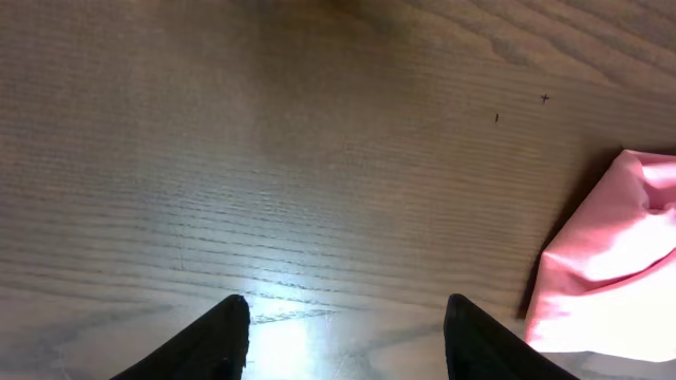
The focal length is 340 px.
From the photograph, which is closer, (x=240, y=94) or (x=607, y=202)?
(x=240, y=94)

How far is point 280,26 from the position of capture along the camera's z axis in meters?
0.194

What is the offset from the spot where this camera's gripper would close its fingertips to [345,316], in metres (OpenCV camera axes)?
(0.005, 0.053, 0.142)

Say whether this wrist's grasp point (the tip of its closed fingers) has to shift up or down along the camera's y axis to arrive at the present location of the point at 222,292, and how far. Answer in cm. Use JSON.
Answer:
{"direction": "down", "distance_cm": 3.1}

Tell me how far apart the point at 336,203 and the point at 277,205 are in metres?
0.037

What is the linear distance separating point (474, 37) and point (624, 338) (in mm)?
254

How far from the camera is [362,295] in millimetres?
237

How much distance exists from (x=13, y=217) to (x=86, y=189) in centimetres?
4.0

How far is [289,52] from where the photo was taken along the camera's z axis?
0.647 ft

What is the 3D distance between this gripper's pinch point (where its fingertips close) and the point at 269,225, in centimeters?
12.7

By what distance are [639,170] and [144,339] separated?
358 mm

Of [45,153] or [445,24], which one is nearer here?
[45,153]

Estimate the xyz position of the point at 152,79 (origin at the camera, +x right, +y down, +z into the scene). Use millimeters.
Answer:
(-103, -61, 186)

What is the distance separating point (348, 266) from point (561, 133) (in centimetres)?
17.8

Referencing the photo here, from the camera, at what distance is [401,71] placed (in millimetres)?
212

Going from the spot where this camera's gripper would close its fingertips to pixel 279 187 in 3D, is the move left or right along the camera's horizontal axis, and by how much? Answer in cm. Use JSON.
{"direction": "left", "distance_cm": 3.6}

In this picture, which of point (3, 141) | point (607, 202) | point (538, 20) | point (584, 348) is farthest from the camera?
point (584, 348)

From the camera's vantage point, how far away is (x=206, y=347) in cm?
6.8

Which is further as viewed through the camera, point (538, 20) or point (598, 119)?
point (598, 119)

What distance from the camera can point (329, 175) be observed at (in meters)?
0.216

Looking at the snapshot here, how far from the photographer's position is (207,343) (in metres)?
0.068

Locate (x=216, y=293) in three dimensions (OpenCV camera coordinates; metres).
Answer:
(-0.079, 0.065, 0.216)

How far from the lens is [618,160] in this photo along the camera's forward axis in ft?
0.820

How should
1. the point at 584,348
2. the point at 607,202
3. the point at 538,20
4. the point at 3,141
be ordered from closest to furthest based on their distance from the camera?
the point at 3,141 < the point at 538,20 < the point at 607,202 < the point at 584,348

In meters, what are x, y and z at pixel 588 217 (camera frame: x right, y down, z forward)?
(0.180, 0.020, 0.246)

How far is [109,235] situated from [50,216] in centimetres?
3.1

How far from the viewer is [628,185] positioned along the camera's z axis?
0.243m
